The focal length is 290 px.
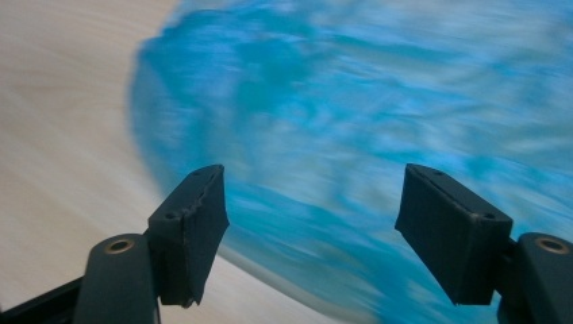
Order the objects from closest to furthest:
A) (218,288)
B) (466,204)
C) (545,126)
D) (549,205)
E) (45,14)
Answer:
1. (466,204)
2. (218,288)
3. (549,205)
4. (545,126)
5. (45,14)

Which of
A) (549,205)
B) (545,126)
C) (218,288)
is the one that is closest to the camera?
(218,288)

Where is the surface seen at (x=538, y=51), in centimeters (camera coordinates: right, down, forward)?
(23.8, -10.4, 27.5)

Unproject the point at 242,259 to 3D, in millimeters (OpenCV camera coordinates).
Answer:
(-24, 53, 160)

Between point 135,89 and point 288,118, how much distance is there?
131mm

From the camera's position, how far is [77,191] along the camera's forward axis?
185 mm

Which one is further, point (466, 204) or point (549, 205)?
point (549, 205)

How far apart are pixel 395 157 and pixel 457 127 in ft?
0.20

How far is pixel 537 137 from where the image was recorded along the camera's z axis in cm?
21.2

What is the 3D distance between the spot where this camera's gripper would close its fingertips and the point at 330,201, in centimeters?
7.3

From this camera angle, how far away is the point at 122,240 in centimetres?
6.5

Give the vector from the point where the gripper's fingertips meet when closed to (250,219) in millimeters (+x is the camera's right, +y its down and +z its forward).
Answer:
(-30, 27, 61)

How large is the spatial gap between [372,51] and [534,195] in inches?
6.75

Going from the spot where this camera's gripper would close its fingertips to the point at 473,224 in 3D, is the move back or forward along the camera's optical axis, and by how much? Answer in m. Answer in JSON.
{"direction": "back", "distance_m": 0.046}

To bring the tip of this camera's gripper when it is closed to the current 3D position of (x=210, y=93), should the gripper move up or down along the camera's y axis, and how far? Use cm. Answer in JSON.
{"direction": "up", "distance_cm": 6.2}

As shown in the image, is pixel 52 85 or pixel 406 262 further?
pixel 52 85

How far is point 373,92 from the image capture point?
0.24 meters

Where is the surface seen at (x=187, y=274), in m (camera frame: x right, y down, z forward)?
(-0.023, 0.026, 0.068)

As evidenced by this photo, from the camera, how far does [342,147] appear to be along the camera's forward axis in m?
0.21

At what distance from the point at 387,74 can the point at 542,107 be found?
12.2 centimetres

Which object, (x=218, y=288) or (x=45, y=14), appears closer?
(x=218, y=288)

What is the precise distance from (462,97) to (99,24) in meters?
0.36

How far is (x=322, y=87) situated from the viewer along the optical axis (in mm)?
244

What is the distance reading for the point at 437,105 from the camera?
0.23 meters

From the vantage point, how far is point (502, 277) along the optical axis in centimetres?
6.7

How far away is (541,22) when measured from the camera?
30.9cm

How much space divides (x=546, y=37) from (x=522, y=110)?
12.9 centimetres
